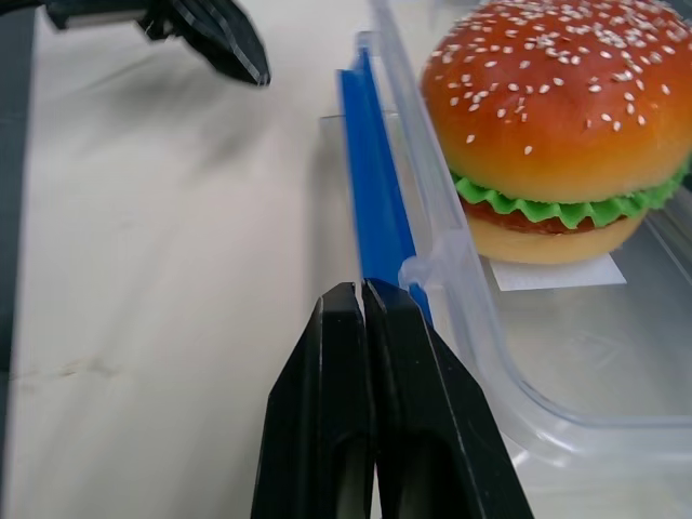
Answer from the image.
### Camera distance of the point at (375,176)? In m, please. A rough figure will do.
The point at (375,176) is at a depth of 0.15 meters.

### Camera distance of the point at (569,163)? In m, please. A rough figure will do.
The point at (569,163) is at a depth of 0.14 meters.

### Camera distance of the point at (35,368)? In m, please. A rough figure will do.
The point at (35,368) is at a depth of 0.18 meters.

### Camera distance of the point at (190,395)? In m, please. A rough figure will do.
The point at (190,395) is at a depth of 0.17 meters.

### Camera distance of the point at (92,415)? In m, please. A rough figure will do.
The point at (92,415) is at a depth of 0.17 meters.

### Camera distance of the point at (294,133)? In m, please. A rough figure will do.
The point at (294,133) is at a depth of 0.28 meters.

